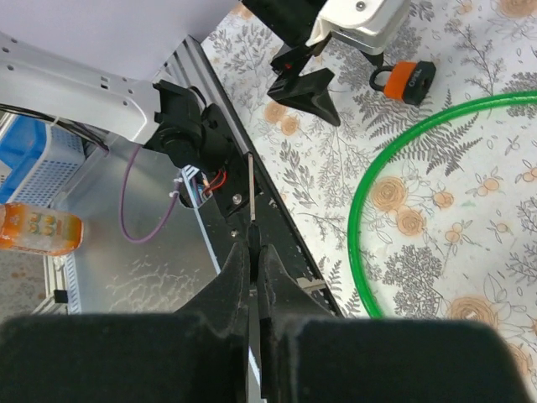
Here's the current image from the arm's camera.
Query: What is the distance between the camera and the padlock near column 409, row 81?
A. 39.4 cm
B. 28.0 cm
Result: A
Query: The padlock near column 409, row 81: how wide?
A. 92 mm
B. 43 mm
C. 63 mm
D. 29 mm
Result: B
